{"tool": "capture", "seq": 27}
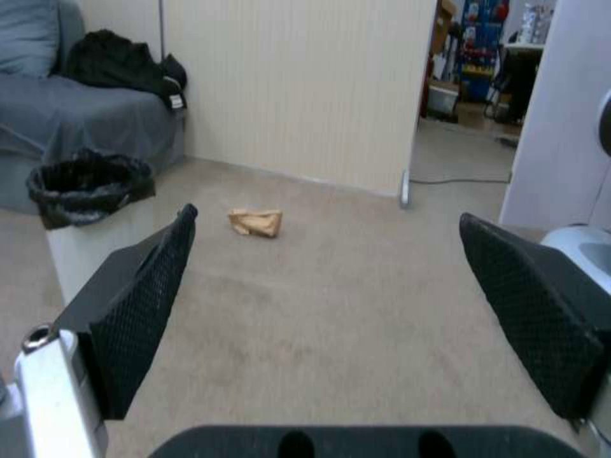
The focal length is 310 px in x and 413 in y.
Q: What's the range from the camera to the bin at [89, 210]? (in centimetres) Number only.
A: 61
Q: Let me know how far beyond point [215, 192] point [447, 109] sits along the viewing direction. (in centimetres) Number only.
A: 257
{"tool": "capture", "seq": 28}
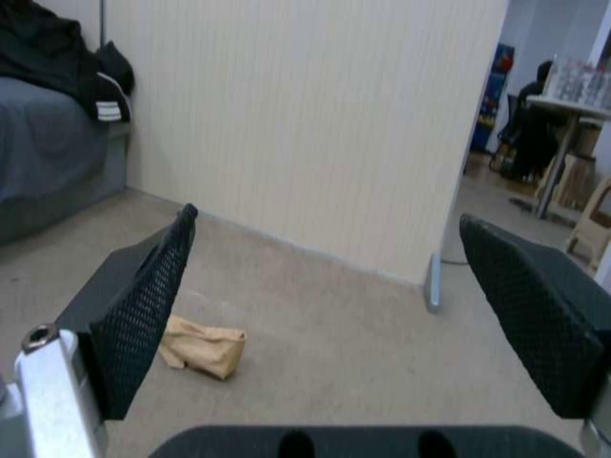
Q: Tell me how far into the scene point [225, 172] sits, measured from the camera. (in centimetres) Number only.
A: 118
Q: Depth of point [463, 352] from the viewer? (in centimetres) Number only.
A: 90
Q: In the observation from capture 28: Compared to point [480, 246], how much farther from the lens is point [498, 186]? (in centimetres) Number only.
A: 332
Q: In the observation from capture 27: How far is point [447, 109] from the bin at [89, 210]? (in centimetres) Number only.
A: 421
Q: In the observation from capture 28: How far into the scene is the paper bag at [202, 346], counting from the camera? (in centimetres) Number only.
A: 62
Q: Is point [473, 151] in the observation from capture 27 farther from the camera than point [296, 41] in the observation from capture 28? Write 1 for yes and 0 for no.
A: 1
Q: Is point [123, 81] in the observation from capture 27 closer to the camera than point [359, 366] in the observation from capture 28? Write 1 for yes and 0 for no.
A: 0
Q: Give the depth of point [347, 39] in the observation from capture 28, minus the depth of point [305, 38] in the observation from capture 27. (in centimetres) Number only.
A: -49
